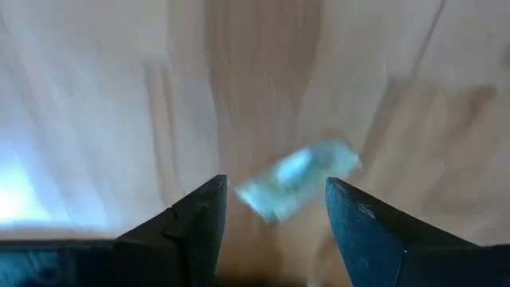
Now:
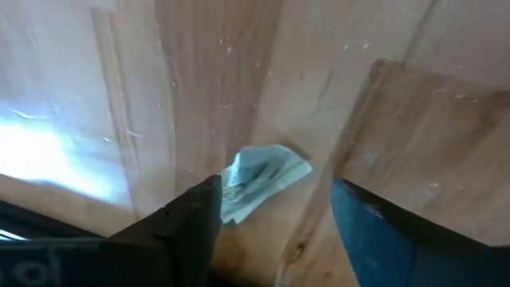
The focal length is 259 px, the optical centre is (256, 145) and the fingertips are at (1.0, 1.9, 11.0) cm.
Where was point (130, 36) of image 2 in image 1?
[180, 81]
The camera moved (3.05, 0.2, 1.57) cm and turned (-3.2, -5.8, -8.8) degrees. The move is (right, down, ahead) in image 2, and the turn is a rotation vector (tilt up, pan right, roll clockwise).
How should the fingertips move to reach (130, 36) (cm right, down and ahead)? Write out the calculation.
In image 1: (180, 81)
Lens distortion: small
With the camera's turn undone = (180, 81) rotated by (3.2, 5.8, 8.8) degrees = (218, 58)
Disparity in x = 218 - 130 = 88 px
Pixels from centre = 218 - 256 = -38 px
Depth = (focal length * move right - pixels from centre * move ahead) / disparity = (259 * 3.05 - (-38) * 1.57) / 88 = (789.95 - (-59.66)) / 88 = 849.61 / 88 = 9.7 cm
Right of the camera = (x - centre x) * depth / focal length = (130 - 256) * 9.7 / 259 = -4.7 cm
Down from the camera = (y - centre y) * depth / focal length = (36 - 145) * 9.7 / 259 = -4.1 cm
From the fingertips = (right, down, depth) - fingertips = (-4.7, -4.1, 9.7) - (1.0, 1.9, 11.0) = (-5.7, -6.0, -1.3) cm
If I closed now, would that point be between the fingertips? no
